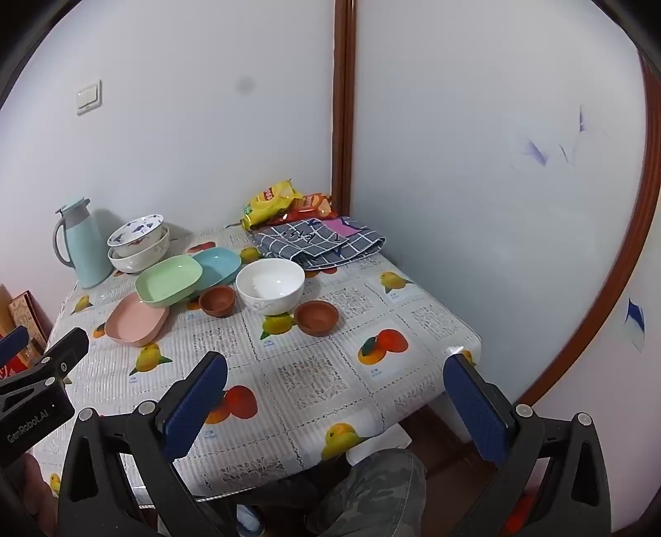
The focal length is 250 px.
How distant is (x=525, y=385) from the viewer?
0.452m

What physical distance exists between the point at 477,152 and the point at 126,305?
31.75 inches

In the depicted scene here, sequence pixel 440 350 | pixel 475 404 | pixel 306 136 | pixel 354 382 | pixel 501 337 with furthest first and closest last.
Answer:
pixel 306 136 > pixel 501 337 > pixel 440 350 > pixel 354 382 > pixel 475 404

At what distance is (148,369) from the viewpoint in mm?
313

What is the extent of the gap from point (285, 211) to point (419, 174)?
378 mm

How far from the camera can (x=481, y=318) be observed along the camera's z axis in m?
0.544

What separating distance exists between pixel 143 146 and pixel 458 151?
82.2 centimetres

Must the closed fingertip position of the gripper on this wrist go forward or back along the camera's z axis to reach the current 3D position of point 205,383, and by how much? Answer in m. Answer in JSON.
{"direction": "back", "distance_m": 0.045}

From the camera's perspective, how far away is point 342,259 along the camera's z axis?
0.565m

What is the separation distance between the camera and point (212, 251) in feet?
1.844

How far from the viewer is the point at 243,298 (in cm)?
39.7

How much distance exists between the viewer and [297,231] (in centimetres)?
61.3

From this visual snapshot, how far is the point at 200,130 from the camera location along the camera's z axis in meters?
0.563

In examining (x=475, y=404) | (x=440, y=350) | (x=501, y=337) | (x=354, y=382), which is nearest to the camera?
(x=475, y=404)

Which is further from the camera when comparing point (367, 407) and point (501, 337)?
point (501, 337)

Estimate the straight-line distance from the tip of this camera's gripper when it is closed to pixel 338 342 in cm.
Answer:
27.5

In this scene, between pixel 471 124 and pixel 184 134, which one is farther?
pixel 184 134

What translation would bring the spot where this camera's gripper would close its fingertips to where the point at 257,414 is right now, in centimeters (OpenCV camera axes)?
(-10.3, 13.6, 16.0)

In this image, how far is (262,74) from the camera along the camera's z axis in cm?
55.3

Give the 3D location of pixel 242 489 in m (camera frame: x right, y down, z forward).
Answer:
(-0.114, 0.255, 0.219)

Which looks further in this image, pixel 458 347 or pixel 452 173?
pixel 452 173

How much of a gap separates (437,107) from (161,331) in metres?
0.751

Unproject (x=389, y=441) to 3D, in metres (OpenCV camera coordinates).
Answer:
(0.154, 0.455, 0.613)

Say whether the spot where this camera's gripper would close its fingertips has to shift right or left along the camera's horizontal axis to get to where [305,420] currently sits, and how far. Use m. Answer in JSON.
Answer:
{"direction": "left", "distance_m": 0.040}

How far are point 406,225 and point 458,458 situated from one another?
35.48 inches

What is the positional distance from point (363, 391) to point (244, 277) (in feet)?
0.938

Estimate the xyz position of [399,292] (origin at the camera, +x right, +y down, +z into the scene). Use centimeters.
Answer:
(12.5, 2.1, 48.9)
